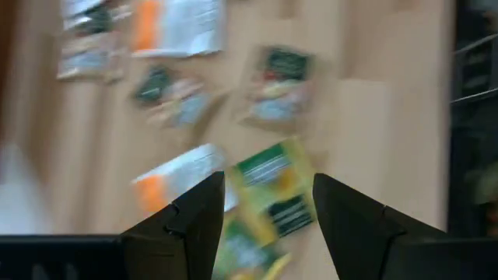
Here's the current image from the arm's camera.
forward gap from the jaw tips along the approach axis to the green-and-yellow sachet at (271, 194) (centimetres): 9.9
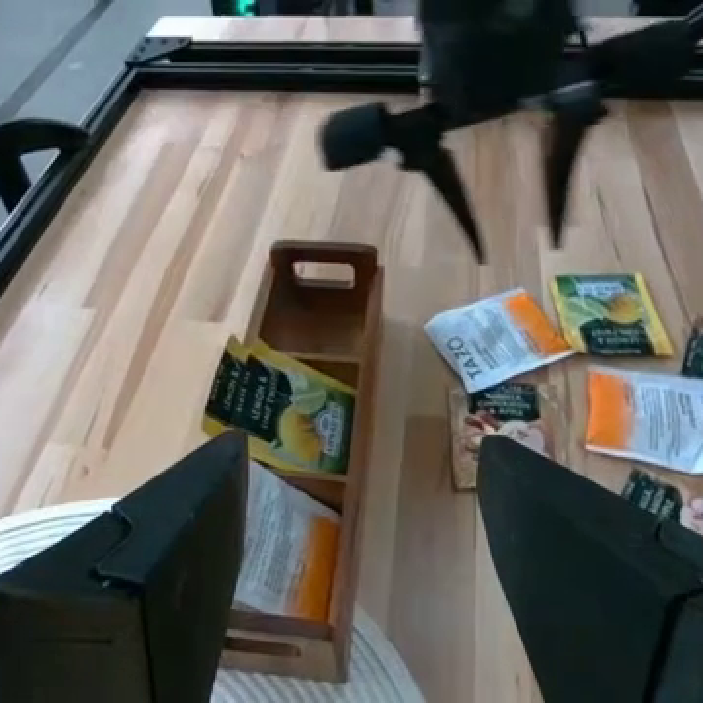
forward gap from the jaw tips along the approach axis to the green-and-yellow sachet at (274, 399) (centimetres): 21.6
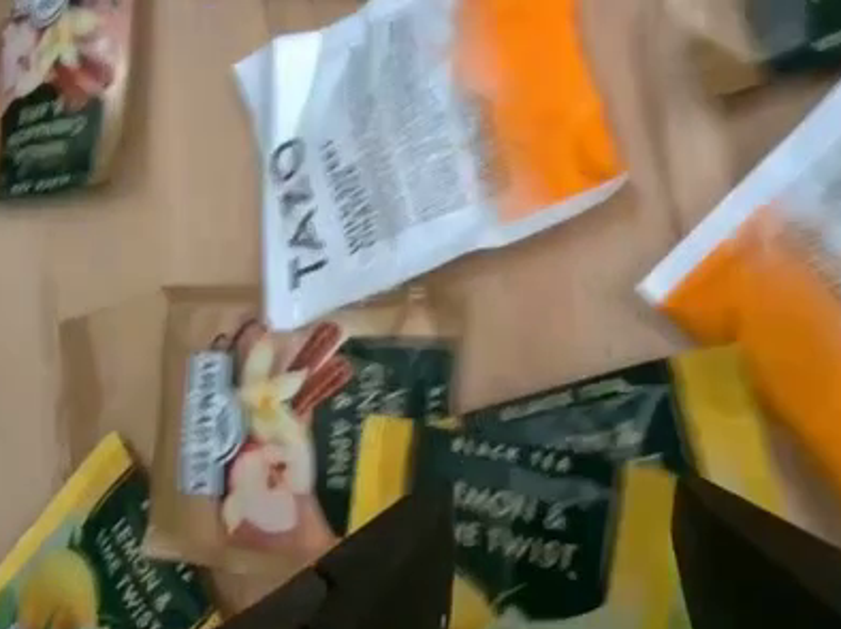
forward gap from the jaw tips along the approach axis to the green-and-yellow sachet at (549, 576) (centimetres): 1.0
